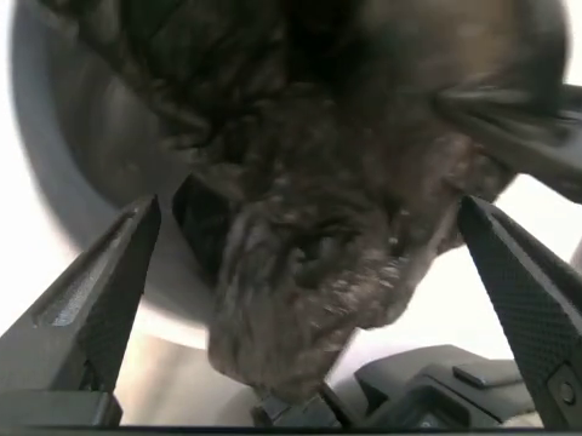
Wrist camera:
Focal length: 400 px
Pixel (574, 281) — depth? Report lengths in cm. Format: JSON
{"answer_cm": 11}

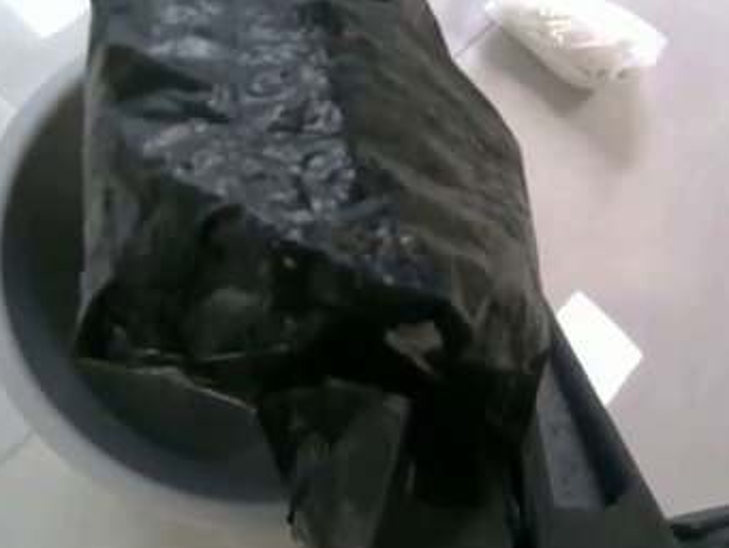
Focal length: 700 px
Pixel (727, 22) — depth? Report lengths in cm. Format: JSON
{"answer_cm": 71}

